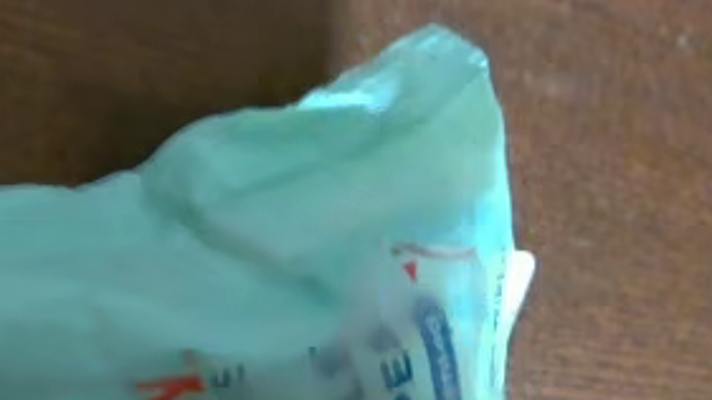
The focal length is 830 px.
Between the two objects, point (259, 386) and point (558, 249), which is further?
point (558, 249)

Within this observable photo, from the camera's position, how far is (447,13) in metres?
0.131

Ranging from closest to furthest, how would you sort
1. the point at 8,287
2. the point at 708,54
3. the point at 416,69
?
the point at 8,287, the point at 416,69, the point at 708,54

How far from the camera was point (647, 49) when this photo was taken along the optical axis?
0.158 metres

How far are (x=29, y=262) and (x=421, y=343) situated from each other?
48 millimetres

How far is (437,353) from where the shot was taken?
0.098 m

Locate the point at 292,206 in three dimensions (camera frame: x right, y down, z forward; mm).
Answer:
(-8, 1, 105)

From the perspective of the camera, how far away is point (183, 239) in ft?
0.334

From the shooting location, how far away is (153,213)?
102mm

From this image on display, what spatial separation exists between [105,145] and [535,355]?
8.7 cm

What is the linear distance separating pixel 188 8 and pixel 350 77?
0.086ft

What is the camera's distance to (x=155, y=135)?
0.347 ft

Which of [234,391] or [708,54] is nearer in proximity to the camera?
[234,391]

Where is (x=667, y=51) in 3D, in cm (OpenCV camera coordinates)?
(5.4, -2.6, 16.1)

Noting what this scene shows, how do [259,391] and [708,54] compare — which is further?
[708,54]

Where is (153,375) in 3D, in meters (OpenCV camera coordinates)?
(-0.025, 0.022, 0.099)

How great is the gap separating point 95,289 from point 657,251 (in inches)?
4.41

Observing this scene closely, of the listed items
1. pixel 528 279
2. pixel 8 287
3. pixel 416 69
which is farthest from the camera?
pixel 528 279

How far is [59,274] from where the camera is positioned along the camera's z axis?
0.314 ft

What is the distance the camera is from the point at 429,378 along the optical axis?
9.6 cm

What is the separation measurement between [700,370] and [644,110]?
0.058m

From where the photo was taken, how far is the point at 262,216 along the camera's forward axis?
0.103m
